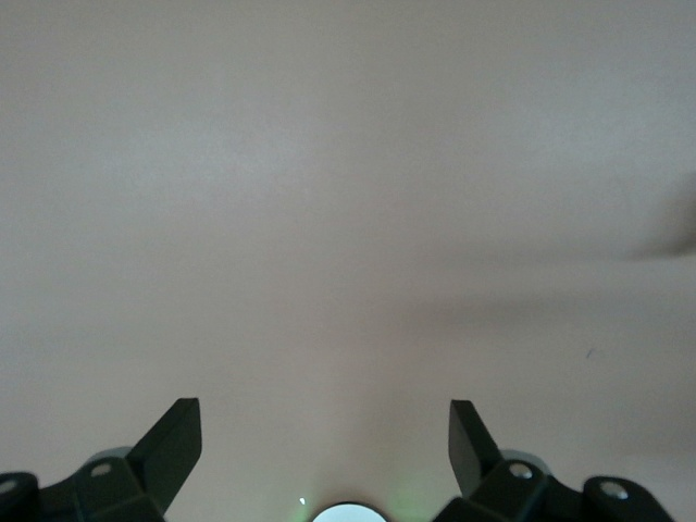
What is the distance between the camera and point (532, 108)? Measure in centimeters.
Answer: Maybe 58.9 cm.
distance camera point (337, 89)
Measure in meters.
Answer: Roughly 0.591 m from the viewpoint.
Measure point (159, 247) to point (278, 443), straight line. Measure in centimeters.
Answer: That's roughly 36.2 cm.
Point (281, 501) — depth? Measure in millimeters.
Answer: Approximately 697 mm.
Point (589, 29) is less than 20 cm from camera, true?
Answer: no
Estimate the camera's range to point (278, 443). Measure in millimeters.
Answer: Depth: 680 mm.
